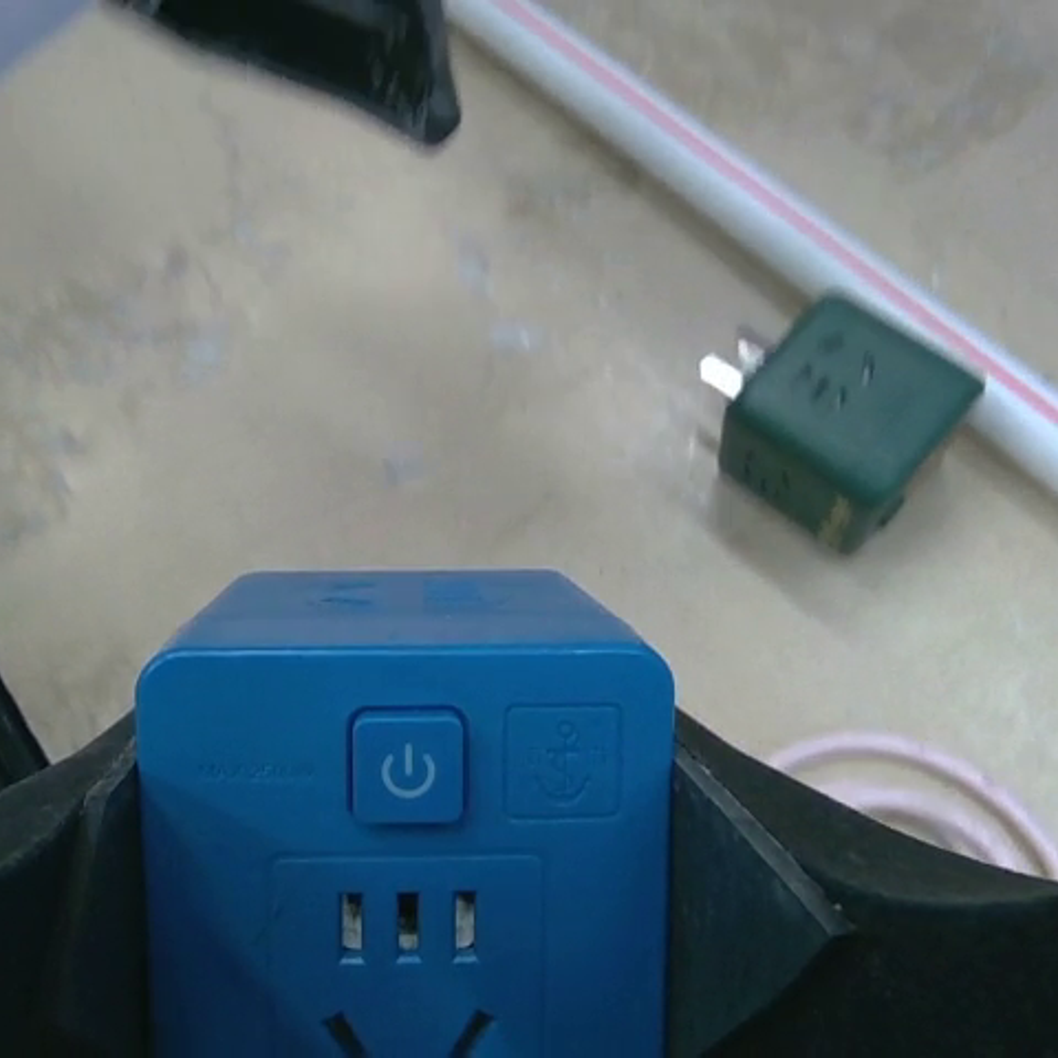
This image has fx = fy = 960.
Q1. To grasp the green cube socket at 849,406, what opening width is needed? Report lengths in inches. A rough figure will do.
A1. 2

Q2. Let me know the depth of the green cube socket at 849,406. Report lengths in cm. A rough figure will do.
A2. 29

